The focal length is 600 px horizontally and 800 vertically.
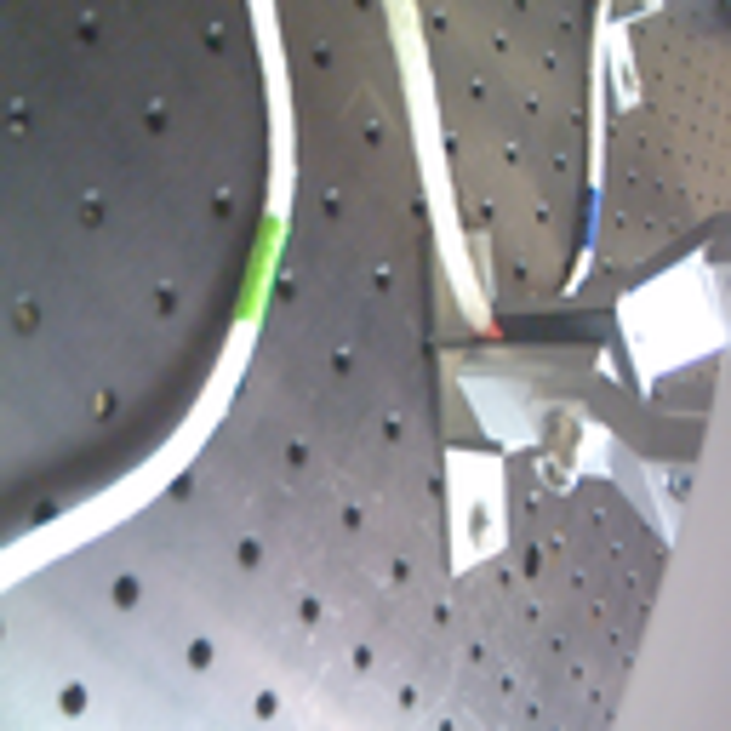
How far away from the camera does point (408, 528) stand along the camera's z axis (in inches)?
7.49

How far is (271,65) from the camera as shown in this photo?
15.5 cm

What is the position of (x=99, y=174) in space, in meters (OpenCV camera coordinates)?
(-0.063, -0.034, 0.132)

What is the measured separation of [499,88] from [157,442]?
0.16 meters

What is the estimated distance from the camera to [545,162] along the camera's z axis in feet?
0.78

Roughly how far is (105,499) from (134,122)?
0.07m

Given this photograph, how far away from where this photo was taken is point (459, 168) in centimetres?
20.6

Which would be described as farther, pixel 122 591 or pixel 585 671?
pixel 585 671

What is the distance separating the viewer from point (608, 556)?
268 mm

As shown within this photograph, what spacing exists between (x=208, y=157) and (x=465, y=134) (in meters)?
0.10

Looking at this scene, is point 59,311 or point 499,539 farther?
point 499,539

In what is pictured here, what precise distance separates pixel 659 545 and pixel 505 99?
0.21 m

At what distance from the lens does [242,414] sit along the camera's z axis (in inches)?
6.12

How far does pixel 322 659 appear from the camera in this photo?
0.17m

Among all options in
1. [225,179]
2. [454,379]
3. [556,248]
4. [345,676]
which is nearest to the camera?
[225,179]

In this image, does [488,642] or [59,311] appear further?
[488,642]

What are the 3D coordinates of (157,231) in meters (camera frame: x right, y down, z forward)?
(-0.050, -0.025, 0.142)

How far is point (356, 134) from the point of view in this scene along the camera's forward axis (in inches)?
7.05

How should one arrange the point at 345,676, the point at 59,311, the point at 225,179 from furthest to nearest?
the point at 345,676 → the point at 225,179 → the point at 59,311

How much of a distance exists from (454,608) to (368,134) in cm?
12.5

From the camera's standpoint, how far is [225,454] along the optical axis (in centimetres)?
15.2

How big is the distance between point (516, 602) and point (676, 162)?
0.23 meters

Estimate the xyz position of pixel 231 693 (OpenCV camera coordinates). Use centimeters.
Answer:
(-3.5, 6.7, 15.2)
